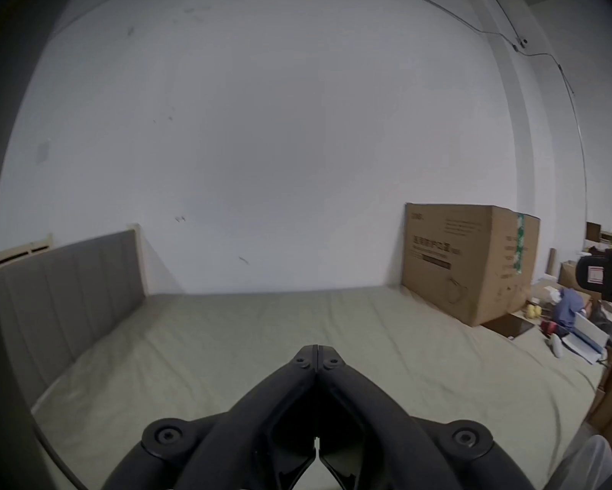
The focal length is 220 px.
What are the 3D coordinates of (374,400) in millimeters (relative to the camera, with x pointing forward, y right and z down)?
(59, 23, 53)

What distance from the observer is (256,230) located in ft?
3.486

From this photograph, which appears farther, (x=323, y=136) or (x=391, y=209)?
(x=391, y=209)

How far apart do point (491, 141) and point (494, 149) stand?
2.96 inches

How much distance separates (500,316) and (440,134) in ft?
3.842

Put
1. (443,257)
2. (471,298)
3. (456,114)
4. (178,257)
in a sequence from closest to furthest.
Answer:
(471,298) < (443,257) < (178,257) < (456,114)

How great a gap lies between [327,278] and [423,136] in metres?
1.068

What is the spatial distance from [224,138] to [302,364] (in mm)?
1129

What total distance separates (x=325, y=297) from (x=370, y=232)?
44.5cm

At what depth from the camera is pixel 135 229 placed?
2.998 feet

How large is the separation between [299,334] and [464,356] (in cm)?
56.2

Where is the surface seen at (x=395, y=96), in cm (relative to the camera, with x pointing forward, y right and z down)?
(105.7, 53.6, -92.8)

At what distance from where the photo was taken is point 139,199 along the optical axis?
92.0 cm

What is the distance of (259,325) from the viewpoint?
75.9 centimetres

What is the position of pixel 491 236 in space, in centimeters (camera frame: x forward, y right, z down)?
(60.7, 68.4, -4.0)

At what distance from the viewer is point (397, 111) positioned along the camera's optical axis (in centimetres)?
107.6

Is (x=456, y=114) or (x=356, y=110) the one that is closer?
(x=356, y=110)

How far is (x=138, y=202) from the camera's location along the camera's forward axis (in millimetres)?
920

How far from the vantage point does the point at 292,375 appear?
78mm

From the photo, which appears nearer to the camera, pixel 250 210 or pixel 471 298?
pixel 471 298

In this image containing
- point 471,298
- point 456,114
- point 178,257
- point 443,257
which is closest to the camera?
point 471,298

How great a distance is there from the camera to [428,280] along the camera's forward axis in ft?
3.221

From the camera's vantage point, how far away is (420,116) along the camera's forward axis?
110.1 centimetres
